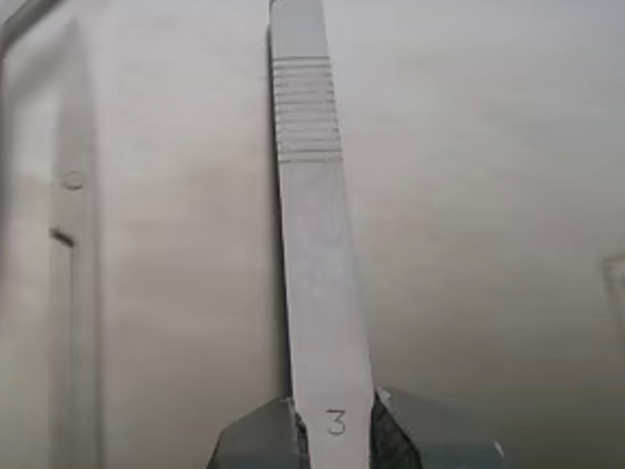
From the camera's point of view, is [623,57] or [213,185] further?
[623,57]

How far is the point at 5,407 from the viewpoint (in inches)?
4.07

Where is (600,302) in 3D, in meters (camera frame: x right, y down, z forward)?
(0.042, 0.010, 0.128)

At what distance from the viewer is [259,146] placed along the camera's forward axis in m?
0.133

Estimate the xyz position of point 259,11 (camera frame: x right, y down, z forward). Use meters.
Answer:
(-0.009, -0.037, 0.148)

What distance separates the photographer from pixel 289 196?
0.120m

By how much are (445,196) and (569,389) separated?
0.117 feet

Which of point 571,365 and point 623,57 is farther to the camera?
point 623,57

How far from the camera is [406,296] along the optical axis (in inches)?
4.90

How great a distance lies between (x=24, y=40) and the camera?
0.137 metres

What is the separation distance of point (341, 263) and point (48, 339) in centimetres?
4.0

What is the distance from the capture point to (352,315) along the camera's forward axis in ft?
0.344

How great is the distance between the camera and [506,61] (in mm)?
152

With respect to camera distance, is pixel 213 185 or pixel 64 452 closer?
pixel 64 452

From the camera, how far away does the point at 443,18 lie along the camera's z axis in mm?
156

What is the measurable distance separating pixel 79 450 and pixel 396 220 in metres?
0.059

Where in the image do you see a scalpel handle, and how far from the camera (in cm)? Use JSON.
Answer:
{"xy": [313, 183], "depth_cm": 12.1}

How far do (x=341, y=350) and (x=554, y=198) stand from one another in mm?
54
